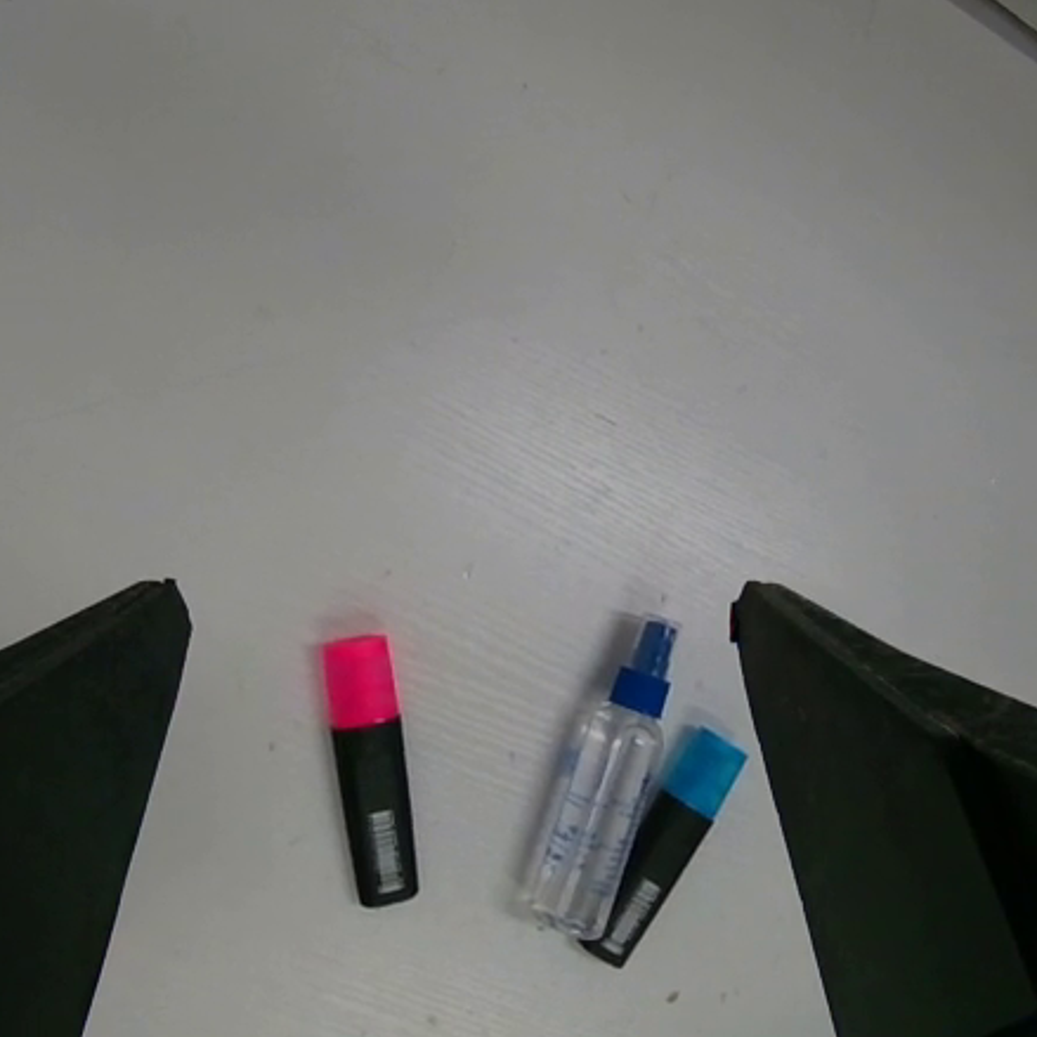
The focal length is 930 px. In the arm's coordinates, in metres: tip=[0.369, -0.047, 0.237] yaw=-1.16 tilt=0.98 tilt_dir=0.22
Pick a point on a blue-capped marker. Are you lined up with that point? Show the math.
Blue-capped marker: pixel (686, 806)
Spot straight below the gripper: (327, 578)
Error right in the picture ~ 0.150 m
Error up in the picture ~ -0.099 m
Picture right, in the arm's axes = (cos(yaw), sin(yaw)) = (cos(-1.16), sin(-1.16)) = (0.399, -0.917)
Picture up, in the arm's axes = (-sin(yaw), cos(yaw)) = (0.917, 0.399)
Move = error right * picture right + error up * picture up = 0.150 * (0.399, -0.917) + (-0.099) * (0.917, 0.399) = (-0.031, -0.177) m
New position = tip + move = (0.369, -0.047) + (-0.031, -0.177) = (0.338, -0.224) m
Distance to move = sqrt((-0.031)**2 + (-0.177)**2) = 0.180 m
Lined up (within 0.02 m)? 0.180 >= 0.02, so no
